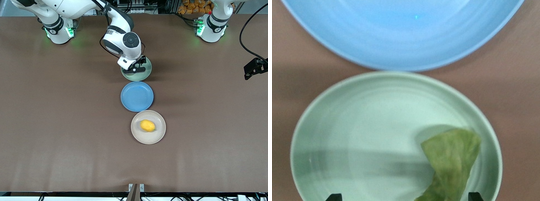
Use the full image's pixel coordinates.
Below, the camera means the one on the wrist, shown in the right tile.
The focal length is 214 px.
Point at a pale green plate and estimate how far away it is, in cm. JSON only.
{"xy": [369, 145], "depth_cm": 21.6}
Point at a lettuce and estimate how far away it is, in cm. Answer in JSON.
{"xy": [446, 178], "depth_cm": 19.7}
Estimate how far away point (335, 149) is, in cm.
21.7
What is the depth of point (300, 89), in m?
0.201
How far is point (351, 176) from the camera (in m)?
0.229
